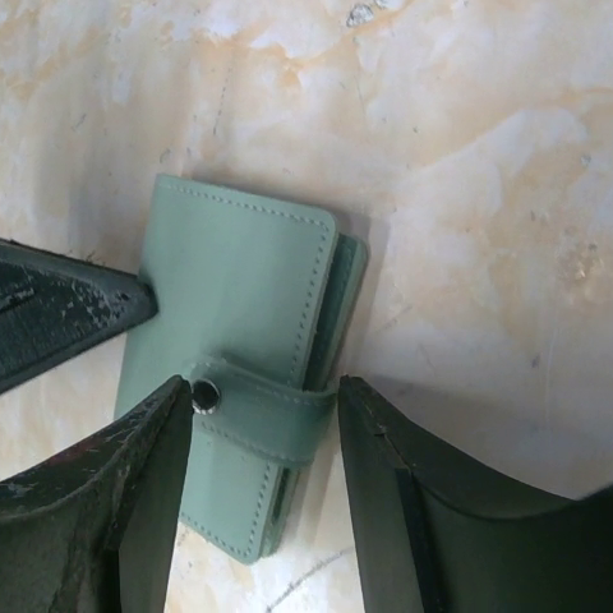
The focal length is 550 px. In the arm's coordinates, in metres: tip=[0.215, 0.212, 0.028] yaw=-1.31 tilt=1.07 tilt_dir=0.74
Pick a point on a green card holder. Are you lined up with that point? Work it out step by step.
Green card holder: pixel (249, 268)
Going straight down, the gripper lands at: (268, 386)
Offset right in the image ≈ -0.008 m
Offset up in the image ≈ 0.032 m
Image right, in the arm's axes = (cos(yaw), sin(yaw)) = (cos(-1.31), sin(-1.31)) = (0.258, -0.966)
Image up, in the arm's axes = (-sin(yaw), cos(yaw)) = (0.966, 0.258)
Move = offset right × image right + offset up × image up = -0.008 × (0.258, -0.966) + 0.032 × (0.966, 0.258) = (0.029, 0.016) m
New position = tip + move = (0.215, 0.212) + (0.029, 0.016) = (0.244, 0.228) m
Distance to move = √(0.029² + 0.016²) = 0.033 m
Lined up (within 0.02 m)? 0.033 ≥ 0.02, so no
